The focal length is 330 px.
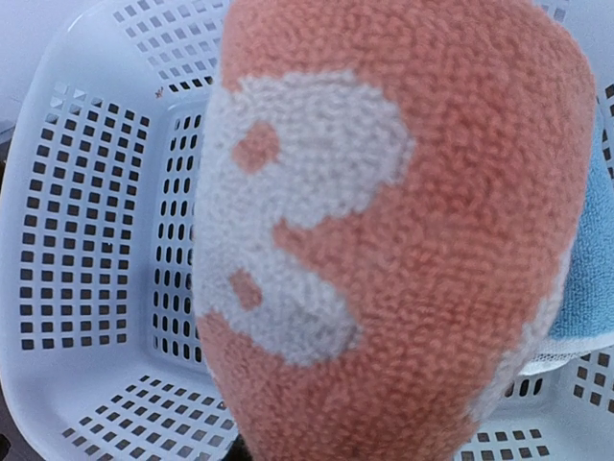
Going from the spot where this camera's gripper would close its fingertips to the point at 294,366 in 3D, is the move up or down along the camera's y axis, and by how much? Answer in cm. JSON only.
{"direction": "up", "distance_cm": 3.0}

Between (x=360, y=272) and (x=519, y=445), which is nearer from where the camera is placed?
(x=360, y=272)

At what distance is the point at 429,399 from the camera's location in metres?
0.04

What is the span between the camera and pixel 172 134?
0.22 m

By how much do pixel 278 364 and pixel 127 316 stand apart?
0.19 meters

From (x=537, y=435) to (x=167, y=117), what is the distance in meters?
0.32

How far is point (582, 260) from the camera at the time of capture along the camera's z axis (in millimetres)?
86

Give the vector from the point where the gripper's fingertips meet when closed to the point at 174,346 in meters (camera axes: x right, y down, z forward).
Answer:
(-0.095, 0.025, 0.106)

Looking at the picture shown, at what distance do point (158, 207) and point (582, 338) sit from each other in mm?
254

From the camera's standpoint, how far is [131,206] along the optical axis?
0.680 feet

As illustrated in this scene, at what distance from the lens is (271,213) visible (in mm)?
53

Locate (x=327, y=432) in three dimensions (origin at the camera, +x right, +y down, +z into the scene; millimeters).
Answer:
(3, 37, 52)

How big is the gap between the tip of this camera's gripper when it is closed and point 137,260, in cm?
17.4

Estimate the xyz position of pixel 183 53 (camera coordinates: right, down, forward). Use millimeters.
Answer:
(-73, -99, 156)

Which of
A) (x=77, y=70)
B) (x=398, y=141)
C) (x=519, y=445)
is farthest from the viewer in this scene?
(x=77, y=70)

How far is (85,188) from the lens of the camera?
176mm

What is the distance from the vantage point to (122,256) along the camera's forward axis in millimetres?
200

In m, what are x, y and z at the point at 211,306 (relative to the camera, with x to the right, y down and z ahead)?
(-0.020, 0.016, 0.061)

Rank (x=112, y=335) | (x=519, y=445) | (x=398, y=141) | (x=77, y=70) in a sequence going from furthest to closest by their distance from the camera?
(x=112, y=335)
(x=77, y=70)
(x=519, y=445)
(x=398, y=141)

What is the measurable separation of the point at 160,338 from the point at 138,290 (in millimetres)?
37

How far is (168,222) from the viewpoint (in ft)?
0.70

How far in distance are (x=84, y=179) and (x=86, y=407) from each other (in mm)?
150

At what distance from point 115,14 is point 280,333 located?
18.6 centimetres

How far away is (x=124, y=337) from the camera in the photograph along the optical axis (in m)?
0.19

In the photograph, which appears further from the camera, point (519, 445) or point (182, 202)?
point (182, 202)

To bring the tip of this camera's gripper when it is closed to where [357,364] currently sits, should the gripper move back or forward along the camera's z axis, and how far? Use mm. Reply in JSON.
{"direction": "back", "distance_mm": 43}

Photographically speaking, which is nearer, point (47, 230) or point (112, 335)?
point (47, 230)
